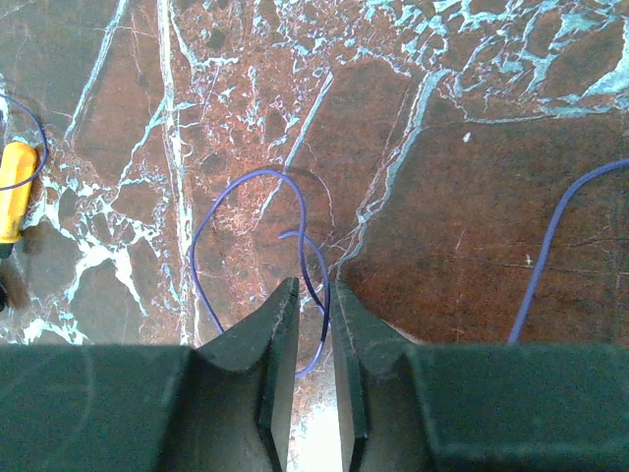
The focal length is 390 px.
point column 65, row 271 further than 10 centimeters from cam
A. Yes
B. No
A

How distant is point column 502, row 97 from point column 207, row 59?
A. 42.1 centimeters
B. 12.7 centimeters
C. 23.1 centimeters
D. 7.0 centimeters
B

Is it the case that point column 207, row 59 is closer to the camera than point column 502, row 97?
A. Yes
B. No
B

